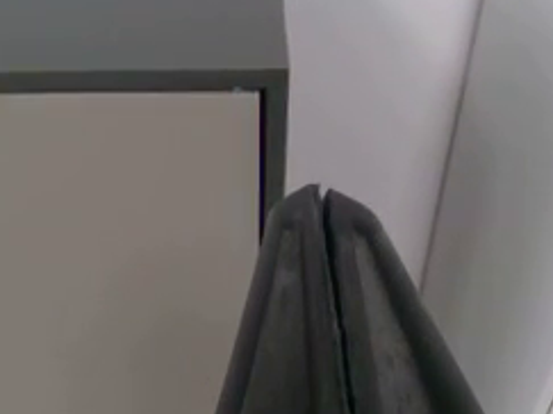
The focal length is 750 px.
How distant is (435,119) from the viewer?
2.173 ft

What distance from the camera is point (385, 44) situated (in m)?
0.616

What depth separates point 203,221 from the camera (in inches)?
15.05

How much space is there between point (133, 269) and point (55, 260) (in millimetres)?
42

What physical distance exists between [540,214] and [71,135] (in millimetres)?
300

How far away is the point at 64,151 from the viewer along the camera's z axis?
354 mm

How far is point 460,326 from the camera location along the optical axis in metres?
0.653

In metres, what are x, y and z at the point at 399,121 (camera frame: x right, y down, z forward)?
(0.109, -0.074, 0.662)

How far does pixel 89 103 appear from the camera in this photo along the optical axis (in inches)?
13.39

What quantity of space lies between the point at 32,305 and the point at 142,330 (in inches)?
2.52

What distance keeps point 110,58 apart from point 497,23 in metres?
0.331

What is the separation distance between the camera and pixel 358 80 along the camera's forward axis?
2.084 feet

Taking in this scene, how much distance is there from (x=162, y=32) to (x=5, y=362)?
0.753 feet

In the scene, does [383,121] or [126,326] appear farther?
[383,121]

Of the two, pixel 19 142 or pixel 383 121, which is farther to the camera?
pixel 383 121

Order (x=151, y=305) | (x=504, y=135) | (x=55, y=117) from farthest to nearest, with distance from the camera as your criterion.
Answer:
1. (x=504, y=135)
2. (x=151, y=305)
3. (x=55, y=117)

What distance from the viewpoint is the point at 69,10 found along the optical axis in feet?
1.241

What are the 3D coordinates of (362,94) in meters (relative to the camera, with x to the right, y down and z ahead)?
(0.074, -0.096, 0.645)

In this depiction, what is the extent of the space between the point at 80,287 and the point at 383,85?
1.114ft

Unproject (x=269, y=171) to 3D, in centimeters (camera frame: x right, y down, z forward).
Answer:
(-0.4, -1.7, 36.5)

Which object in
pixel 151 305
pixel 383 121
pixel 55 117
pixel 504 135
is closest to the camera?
pixel 55 117

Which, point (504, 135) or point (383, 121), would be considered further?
point (383, 121)

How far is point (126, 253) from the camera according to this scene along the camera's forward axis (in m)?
0.395
